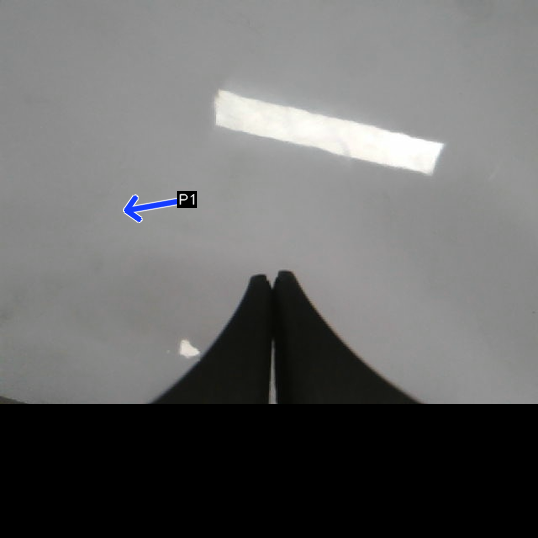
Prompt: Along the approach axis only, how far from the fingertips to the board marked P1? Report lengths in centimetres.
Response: 9.0

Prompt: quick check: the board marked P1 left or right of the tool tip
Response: left

